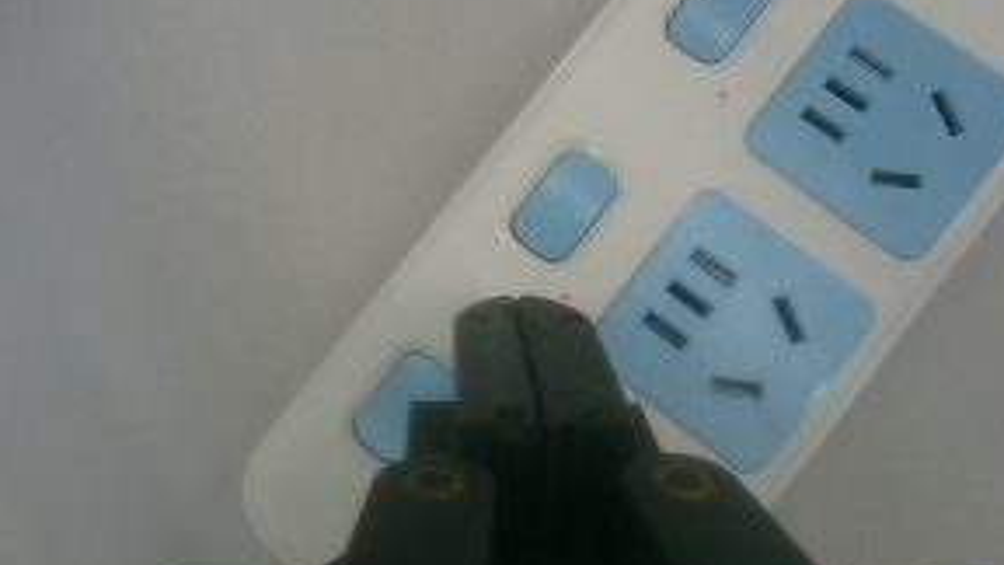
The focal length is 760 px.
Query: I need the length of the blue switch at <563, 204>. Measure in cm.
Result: 1.8 centimeters
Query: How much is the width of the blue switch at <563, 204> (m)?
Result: 0.011 meters
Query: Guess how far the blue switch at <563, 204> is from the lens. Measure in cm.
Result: 12.4 centimeters
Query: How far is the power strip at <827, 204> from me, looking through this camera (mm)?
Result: 120 millimeters
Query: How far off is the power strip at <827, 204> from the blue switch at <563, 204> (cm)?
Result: 4.2 centimeters
